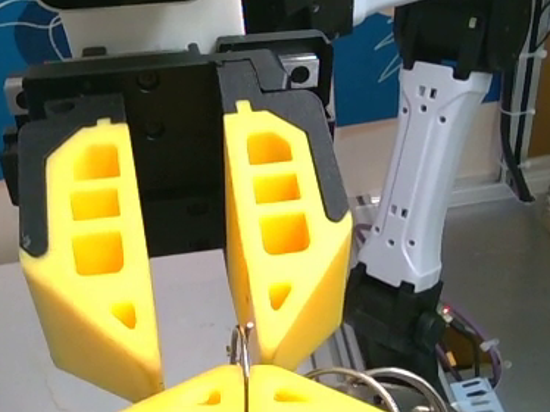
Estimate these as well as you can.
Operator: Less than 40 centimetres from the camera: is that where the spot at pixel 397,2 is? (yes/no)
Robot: yes
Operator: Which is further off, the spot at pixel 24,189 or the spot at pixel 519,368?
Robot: the spot at pixel 519,368
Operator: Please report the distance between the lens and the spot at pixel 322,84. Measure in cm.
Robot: about 18.0 centimetres
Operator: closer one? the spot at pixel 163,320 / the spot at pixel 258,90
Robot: the spot at pixel 258,90
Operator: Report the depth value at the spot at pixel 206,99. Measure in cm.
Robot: about 16.0 centimetres
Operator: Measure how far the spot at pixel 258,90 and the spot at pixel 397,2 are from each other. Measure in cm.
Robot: about 23.1 centimetres
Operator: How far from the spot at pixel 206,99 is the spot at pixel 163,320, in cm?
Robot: about 60.6 centimetres
